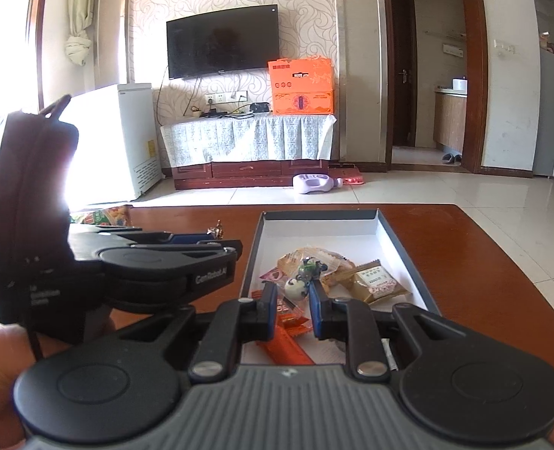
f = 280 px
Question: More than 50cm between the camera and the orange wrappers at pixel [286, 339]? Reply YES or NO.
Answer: NO

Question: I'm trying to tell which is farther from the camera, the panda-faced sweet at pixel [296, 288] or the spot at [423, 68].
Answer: The spot at [423, 68]

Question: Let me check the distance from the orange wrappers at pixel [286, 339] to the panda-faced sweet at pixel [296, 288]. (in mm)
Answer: 103mm

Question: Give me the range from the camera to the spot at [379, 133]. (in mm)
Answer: 2154mm

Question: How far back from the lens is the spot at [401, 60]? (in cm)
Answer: 289.8cm

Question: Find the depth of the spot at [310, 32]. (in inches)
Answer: 73.4in

